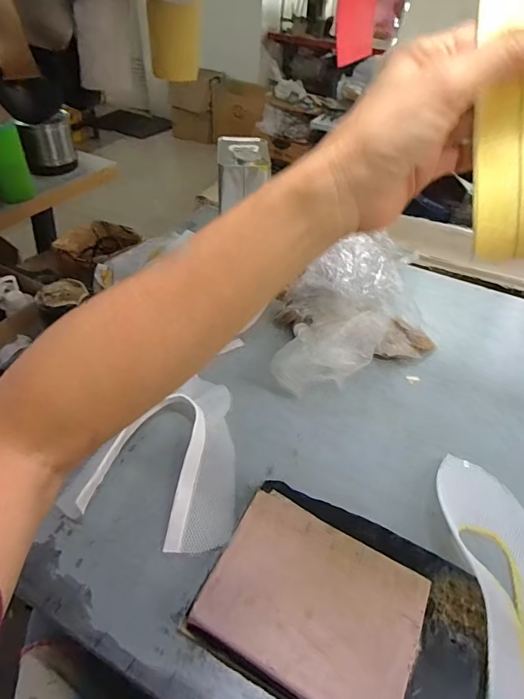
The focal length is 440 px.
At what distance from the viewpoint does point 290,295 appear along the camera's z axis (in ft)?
2.817

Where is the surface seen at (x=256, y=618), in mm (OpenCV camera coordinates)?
(-5, 285, 469)

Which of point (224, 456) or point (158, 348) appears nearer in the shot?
point (158, 348)

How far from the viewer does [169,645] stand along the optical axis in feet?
1.579

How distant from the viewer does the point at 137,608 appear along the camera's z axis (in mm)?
507

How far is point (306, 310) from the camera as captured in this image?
0.828 meters

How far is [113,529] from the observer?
1.877ft

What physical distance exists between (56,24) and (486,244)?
48.8 centimetres

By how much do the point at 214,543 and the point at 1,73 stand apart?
0.567 m

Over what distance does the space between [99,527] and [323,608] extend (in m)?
0.296

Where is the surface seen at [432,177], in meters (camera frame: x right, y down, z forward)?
(0.108, -0.109, 0.280)

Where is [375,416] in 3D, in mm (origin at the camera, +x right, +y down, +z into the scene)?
(186, 109, 724)

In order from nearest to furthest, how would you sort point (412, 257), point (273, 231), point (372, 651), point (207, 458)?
point (273, 231) → point (372, 651) → point (207, 458) → point (412, 257)

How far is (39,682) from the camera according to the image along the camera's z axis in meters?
0.552

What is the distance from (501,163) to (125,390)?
23.5 centimetres

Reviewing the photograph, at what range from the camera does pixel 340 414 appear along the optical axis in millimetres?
721

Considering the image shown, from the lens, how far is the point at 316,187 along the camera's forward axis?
225 mm

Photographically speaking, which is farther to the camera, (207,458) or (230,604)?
(207,458)

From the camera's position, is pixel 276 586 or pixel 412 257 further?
pixel 412 257

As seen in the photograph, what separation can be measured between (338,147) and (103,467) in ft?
1.651

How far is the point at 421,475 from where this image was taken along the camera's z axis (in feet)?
2.099

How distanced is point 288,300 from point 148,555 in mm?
508

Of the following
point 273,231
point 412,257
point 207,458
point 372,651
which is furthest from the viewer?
point 412,257
